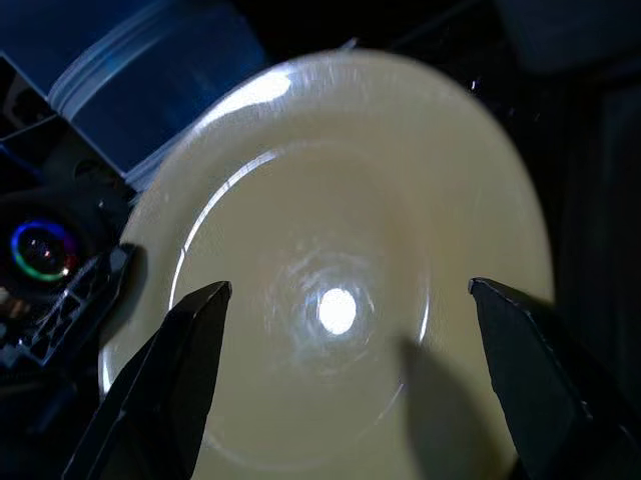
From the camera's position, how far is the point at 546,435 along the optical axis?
74 mm

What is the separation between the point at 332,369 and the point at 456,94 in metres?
0.112

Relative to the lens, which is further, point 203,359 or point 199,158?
point 199,158

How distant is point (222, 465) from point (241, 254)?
90 mm

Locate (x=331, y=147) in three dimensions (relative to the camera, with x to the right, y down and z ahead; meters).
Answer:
(0.005, -0.040, 0.184)

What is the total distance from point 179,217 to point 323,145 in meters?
0.089

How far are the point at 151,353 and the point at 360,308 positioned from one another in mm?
100

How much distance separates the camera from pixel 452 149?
0.138m

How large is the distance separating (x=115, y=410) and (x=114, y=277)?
0.521ft

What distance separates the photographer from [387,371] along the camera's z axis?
0.142 metres

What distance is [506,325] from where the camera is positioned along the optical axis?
9.0cm

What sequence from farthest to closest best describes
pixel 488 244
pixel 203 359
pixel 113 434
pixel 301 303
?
pixel 301 303 > pixel 488 244 > pixel 203 359 > pixel 113 434

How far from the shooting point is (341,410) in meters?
0.146

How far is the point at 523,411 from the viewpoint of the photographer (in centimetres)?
8.2

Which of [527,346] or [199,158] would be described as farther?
[199,158]

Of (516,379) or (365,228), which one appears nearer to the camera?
(516,379)

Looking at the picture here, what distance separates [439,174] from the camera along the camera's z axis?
0.463 ft

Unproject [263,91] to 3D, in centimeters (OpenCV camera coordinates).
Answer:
(-2.8, -7.1, 19.9)

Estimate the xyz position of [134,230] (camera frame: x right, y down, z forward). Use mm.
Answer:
(-100, -2, 217)

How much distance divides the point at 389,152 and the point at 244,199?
0.276 feet

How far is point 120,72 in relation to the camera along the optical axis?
0.389 metres

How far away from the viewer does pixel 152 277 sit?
0.695 feet

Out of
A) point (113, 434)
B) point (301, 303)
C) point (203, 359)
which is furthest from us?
point (301, 303)
